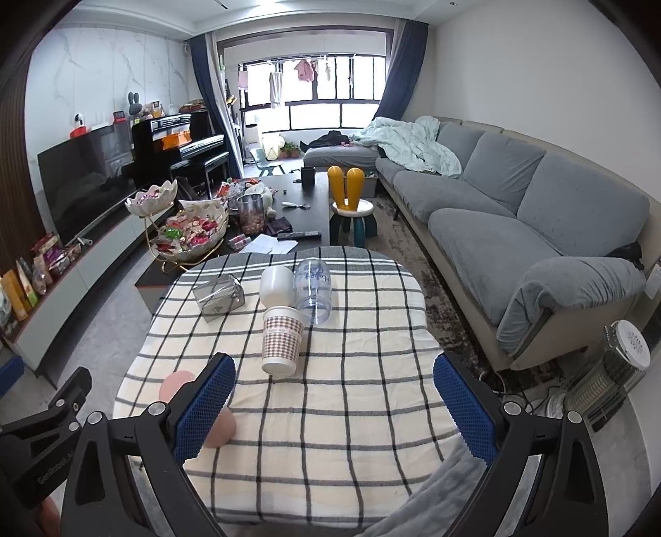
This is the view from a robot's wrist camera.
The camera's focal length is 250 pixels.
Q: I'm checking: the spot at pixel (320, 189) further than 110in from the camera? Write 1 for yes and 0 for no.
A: 0
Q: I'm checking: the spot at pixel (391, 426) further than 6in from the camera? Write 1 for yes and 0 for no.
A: 1
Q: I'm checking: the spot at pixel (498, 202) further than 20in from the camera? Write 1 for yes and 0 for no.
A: 1
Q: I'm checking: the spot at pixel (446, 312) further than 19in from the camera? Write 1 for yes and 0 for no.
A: 1
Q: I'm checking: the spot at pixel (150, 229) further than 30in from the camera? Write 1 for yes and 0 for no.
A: 1
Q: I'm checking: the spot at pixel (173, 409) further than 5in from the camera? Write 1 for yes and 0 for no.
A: 0
